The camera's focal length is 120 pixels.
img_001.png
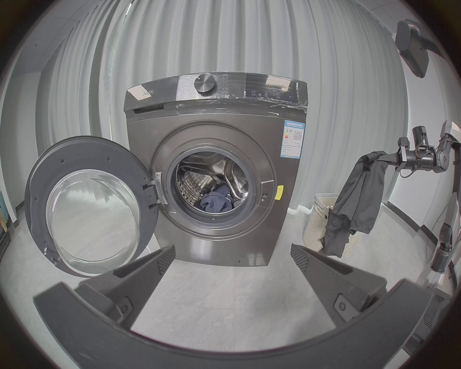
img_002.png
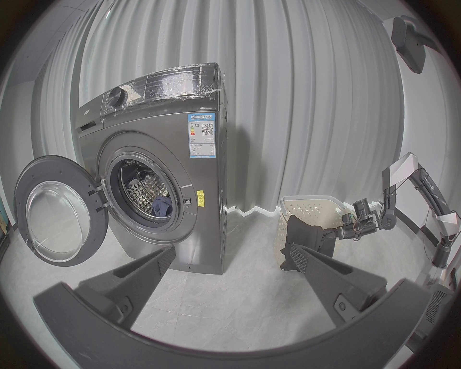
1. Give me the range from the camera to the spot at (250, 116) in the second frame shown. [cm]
About 74.4 cm from the camera.
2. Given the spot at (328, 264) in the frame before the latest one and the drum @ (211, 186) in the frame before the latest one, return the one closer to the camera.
The spot at (328, 264) in the frame before the latest one is nearer the lens.
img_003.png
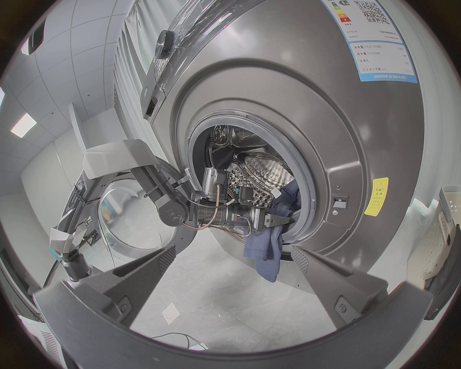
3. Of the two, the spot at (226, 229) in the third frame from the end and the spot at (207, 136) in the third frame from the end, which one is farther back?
The spot at (226, 229) in the third frame from the end, by depth.
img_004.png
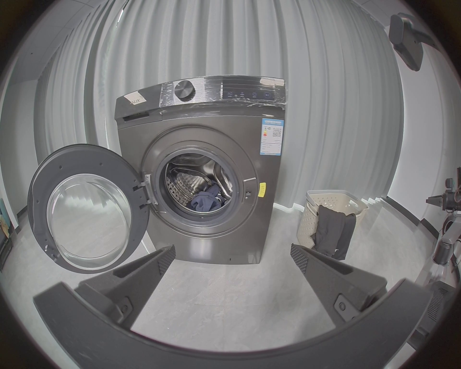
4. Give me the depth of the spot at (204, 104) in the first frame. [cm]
Estimated at 30.1 cm.
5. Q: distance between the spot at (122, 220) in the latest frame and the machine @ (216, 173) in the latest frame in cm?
Approximately 50.1 cm.
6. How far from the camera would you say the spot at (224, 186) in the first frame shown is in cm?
The spot at (224, 186) in the first frame shown sits about 70.6 cm away.
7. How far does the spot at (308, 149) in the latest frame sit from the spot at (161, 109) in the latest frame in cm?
Estimated: 107.6 cm.
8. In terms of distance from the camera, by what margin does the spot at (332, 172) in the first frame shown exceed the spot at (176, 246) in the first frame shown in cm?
Roughly 41.5 cm.
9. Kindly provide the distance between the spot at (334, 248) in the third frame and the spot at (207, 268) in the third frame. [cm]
I get 65.0 cm.
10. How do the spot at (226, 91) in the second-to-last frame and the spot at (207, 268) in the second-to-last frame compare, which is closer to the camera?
Pretty sure it's the spot at (226, 91) in the second-to-last frame.
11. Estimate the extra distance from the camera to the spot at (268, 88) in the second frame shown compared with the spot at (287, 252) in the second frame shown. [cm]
The spot at (268, 88) in the second frame shown is 26.3 cm farther back.
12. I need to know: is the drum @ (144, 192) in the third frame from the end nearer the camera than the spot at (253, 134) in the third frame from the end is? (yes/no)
yes
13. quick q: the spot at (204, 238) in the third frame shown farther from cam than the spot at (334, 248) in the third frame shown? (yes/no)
yes
